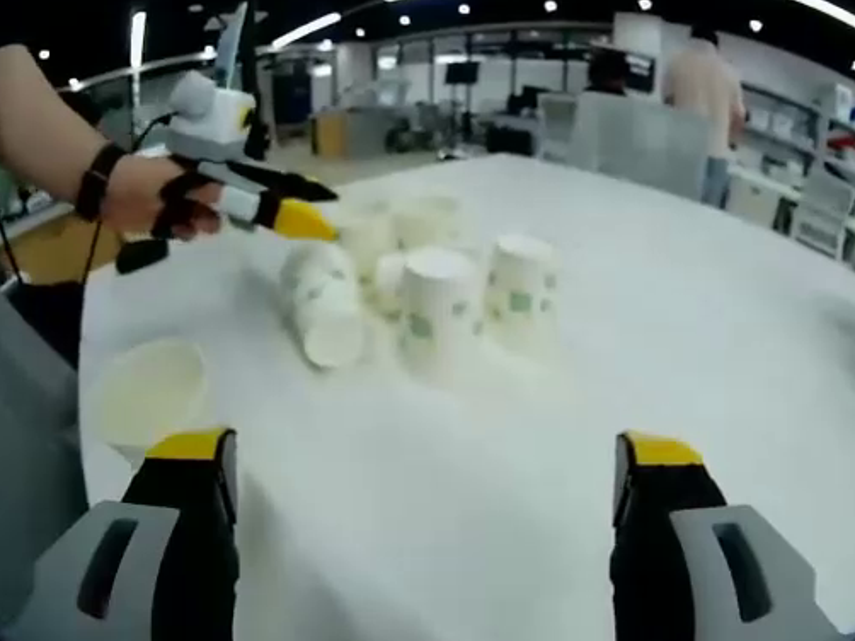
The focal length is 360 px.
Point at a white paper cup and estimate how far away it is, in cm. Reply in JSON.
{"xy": [523, 280], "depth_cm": 25.7}
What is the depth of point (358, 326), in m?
0.258
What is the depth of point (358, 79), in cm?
516.4
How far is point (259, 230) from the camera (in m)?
0.537
